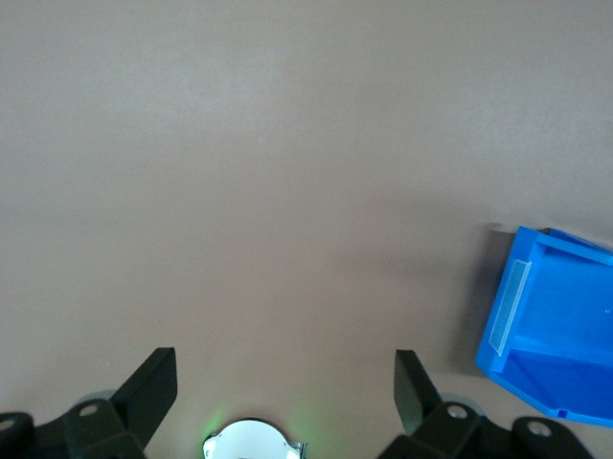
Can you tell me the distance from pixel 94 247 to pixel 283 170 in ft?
1.177

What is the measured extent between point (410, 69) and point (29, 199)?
0.657 meters

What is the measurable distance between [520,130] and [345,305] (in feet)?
1.275

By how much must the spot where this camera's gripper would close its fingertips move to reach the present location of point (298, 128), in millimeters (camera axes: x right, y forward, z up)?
(-7, 409, 225)

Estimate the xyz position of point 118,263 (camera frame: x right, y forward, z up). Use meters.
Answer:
(-0.333, 0.644, -0.052)

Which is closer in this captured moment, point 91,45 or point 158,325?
point 91,45

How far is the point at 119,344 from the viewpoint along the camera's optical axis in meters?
0.683

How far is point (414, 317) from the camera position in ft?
2.092

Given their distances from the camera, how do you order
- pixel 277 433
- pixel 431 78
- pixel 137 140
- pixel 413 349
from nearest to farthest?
pixel 431 78 → pixel 137 140 → pixel 413 349 → pixel 277 433

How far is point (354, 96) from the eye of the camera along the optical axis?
21.94 inches

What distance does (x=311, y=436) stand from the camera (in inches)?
27.88

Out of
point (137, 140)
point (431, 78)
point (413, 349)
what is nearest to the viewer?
point (431, 78)

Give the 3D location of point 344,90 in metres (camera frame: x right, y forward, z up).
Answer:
(0.052, 0.556, 0.216)

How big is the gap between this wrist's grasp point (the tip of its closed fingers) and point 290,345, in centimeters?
51.8

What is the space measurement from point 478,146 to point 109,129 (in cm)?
58.0

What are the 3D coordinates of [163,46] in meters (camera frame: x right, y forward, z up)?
(-0.221, 0.557, 0.284)

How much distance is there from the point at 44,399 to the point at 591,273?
3.353 ft

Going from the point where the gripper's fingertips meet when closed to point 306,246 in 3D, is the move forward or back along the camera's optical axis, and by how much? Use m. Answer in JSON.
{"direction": "forward", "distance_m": 0.454}

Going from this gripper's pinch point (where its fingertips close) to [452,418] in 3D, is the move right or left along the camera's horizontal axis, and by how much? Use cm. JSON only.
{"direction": "right", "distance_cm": 5.0}

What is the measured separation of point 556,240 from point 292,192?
385 millimetres

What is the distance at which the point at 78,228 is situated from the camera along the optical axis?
0.633 metres

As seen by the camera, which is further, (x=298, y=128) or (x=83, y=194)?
(x=83, y=194)

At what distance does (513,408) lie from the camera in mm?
669

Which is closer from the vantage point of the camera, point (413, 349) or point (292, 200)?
point (292, 200)

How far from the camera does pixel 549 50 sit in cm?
52.7

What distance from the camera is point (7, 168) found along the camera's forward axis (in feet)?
2.021

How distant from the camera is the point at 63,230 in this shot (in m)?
0.636
